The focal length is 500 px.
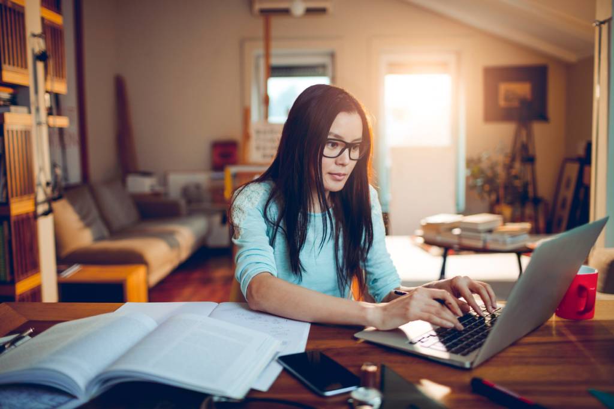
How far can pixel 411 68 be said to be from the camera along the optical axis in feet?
18.3

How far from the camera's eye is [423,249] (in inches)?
113

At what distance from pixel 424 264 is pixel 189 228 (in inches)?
102

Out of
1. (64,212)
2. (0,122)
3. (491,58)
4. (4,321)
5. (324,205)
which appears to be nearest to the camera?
(4,321)

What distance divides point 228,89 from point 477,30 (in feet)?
9.21

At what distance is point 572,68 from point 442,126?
4.63 feet

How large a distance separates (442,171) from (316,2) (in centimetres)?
284

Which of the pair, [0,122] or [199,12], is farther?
[199,12]

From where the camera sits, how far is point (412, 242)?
2.96m

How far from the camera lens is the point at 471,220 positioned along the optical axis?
2.36 metres

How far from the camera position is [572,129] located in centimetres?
516

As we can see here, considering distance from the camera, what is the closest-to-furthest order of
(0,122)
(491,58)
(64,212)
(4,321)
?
(4,321) → (0,122) → (64,212) → (491,58)

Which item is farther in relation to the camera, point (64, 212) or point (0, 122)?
point (64, 212)

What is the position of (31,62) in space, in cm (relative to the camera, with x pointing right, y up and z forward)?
(-132, 68, 238)

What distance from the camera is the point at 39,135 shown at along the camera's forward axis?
2457 mm

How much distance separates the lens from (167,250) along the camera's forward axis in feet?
12.4

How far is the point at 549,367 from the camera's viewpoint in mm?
764

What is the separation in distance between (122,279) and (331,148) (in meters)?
2.09

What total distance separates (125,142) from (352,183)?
15.6ft

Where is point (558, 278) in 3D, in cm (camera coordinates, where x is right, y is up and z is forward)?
(43, -13, 85)

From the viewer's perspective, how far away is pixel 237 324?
961mm

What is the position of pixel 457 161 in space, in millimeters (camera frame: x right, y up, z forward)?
(1659, 473, 5516)

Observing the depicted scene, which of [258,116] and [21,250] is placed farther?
[258,116]
